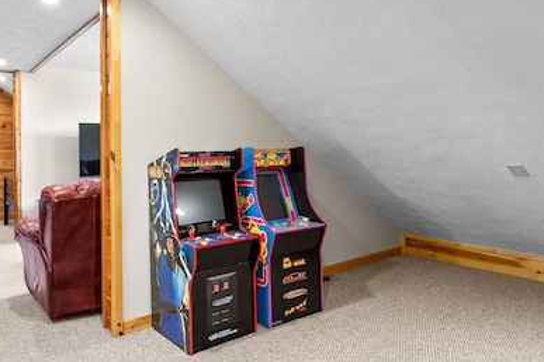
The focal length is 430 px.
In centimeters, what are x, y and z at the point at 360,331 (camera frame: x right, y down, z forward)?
(55, 96, 288)

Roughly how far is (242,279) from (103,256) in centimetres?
98

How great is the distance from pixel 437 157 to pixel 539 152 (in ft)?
2.09

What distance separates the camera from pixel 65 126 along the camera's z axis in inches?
239

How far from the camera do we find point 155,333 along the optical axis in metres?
2.80

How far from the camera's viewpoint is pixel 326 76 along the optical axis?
2831mm

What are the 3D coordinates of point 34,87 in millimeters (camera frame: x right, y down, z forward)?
(-3356, -1316, 5730)

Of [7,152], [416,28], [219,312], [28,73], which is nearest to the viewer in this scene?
[416,28]

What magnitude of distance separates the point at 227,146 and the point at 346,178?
1368 millimetres

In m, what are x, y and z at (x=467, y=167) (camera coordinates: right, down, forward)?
(1.36, -0.10, 3.15)

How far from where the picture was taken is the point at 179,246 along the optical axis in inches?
99.5

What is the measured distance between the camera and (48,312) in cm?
294

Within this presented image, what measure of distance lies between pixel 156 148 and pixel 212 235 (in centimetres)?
73

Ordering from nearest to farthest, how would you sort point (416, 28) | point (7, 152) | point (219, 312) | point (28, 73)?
point (416, 28) < point (219, 312) < point (28, 73) < point (7, 152)

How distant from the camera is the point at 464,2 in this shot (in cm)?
195

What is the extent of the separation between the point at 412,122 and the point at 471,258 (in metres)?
2.10

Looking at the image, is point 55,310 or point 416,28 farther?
point 55,310

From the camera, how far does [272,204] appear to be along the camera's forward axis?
3.22 meters

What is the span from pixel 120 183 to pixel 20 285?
1.81 m

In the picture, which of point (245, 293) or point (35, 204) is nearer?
point (245, 293)

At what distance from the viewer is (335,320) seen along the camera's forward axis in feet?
10.0

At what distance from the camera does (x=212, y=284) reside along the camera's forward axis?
8.44 feet

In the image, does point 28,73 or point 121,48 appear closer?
point 121,48
